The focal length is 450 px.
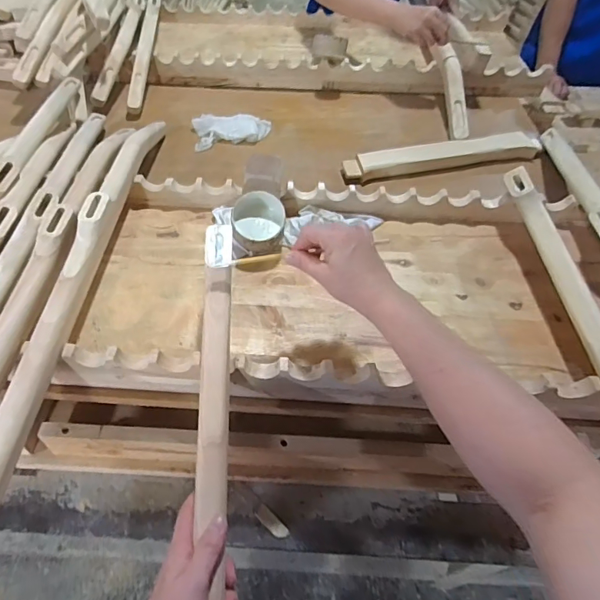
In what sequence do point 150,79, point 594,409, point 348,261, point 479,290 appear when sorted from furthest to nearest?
point 150,79 → point 479,290 → point 594,409 → point 348,261

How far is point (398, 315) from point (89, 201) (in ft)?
1.474

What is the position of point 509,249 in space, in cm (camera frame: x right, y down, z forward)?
(32.8, -8.4, 75.3)

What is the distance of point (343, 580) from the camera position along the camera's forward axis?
125.7 centimetres

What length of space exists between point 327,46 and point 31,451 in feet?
3.341

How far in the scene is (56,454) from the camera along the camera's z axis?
25.55 inches

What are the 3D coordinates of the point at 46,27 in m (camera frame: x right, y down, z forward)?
(-0.533, -0.575, 0.862)

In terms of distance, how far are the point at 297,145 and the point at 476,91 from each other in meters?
0.464

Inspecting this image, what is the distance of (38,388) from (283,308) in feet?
1.038

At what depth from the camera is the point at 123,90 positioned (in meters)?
0.993

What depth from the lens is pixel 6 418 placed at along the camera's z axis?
0.433 m

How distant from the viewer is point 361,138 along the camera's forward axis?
3.132 ft

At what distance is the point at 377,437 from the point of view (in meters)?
0.682

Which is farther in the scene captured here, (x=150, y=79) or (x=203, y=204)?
(x=150, y=79)

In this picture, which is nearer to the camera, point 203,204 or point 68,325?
point 68,325

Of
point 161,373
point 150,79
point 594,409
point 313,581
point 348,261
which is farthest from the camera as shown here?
point 313,581

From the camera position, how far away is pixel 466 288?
0.680 meters

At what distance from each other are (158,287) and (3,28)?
84.5cm

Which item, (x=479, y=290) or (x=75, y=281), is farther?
(x=479, y=290)

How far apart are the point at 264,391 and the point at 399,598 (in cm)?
99.2

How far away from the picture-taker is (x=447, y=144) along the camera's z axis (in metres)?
0.861

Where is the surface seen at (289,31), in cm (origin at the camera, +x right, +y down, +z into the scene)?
(-3.2, -74.6, 120.4)

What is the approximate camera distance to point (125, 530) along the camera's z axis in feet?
2.032
